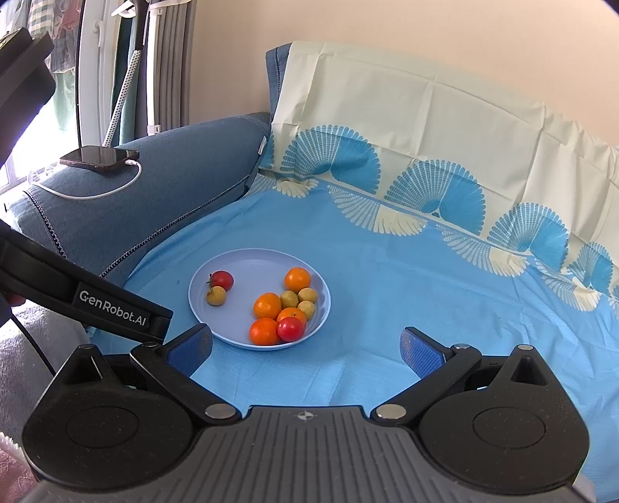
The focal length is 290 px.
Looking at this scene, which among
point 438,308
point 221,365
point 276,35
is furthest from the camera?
point 276,35

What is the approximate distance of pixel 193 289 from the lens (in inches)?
14.70

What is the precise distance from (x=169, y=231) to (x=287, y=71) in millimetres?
544

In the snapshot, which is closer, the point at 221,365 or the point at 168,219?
the point at 221,365

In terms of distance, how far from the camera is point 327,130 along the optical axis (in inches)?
26.87

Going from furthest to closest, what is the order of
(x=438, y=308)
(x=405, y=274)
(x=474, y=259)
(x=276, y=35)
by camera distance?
1. (x=276, y=35)
2. (x=474, y=259)
3. (x=405, y=274)
4. (x=438, y=308)

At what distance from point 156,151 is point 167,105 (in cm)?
61.4

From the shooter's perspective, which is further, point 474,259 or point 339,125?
point 339,125

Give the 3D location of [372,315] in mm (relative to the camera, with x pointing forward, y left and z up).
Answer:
(419, -97, -82)

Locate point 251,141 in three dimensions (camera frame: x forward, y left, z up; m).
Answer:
(0.679, 0.141, 0.300)

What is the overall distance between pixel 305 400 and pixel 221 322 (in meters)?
0.146

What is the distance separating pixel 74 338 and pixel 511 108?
38.03 inches

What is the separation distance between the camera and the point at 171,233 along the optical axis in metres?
0.482

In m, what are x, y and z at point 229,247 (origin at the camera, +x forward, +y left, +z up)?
(0.500, 0.137, 0.022)

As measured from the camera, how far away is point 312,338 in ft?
1.203

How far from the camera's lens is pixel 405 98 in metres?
0.603

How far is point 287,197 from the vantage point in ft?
2.219

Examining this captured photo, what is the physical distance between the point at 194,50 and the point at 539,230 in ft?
4.318

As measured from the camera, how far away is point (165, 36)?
0.683 m

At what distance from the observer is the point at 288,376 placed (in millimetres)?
315

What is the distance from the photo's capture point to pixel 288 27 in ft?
2.324

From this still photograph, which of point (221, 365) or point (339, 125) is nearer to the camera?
point (221, 365)

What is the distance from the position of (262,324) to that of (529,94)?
0.831m
